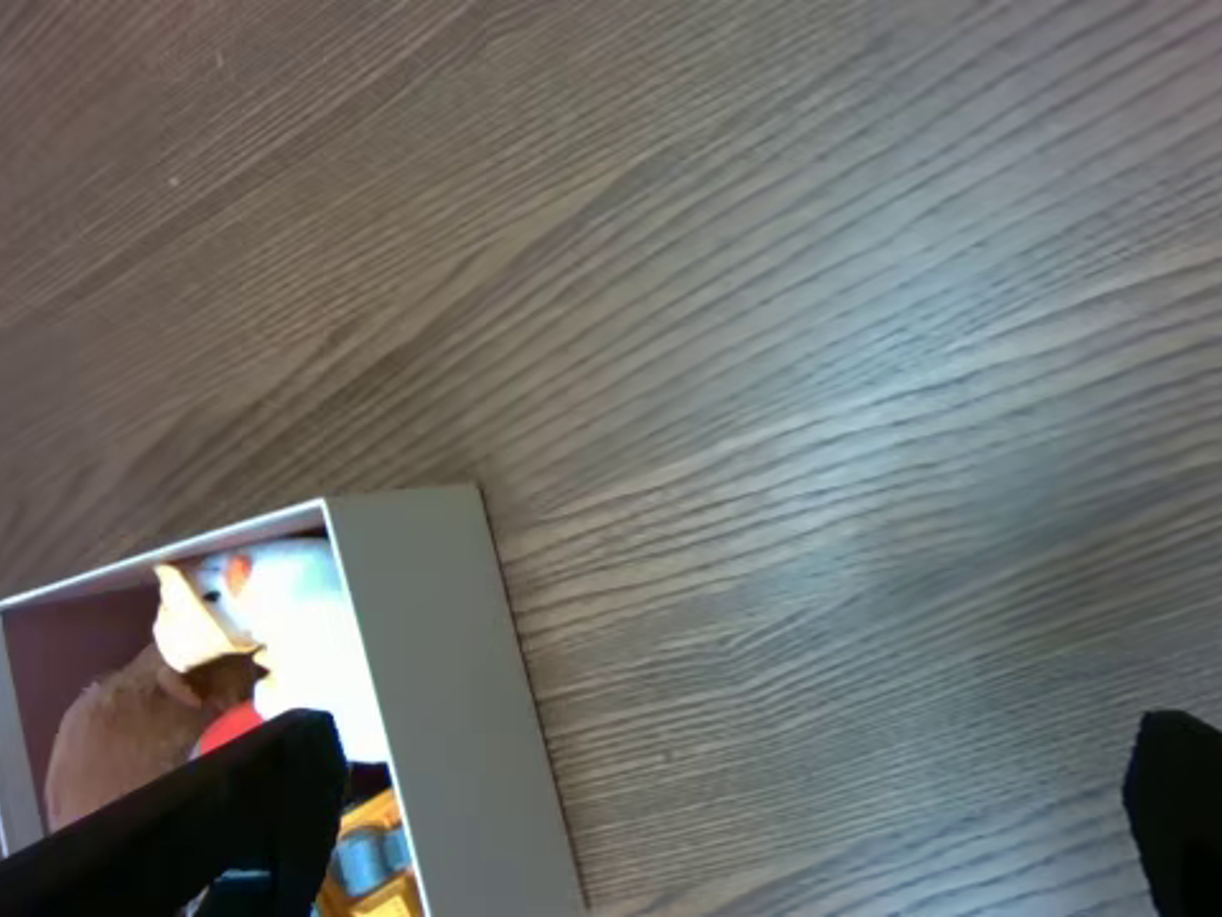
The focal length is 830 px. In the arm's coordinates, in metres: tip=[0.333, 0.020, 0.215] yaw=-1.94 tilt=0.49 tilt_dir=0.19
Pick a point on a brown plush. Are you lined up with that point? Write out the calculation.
Brown plush: at (133, 724)
Spot straight below the gripper: (888, 535)
Offset right in the picture ≈ -0.292 m
Offset up in the picture ≈ -0.080 m
Picture right, in the arm's axes = (cos(yaw), sin(yaw)) = (cos(-1.94), sin(-1.94)) = (-0.361, -0.933)
Picture up, in the arm's axes = (-sin(yaw), cos(yaw)) = (0.933, -0.361)
Move = offset right × picture right + offset up × picture up = -0.292 × (-0.361, -0.933) + (-0.080) × (0.933, -0.361) = (0.031, 0.301) m
Target = tip + move = (0.333, 0.020) + (0.031, 0.301) = (0.364, 0.321) m
Distance to move = √(0.031² + 0.301²) = 0.303 m
Lined up (within 0.02 m)? 0.303 ≥ 0.02, so no
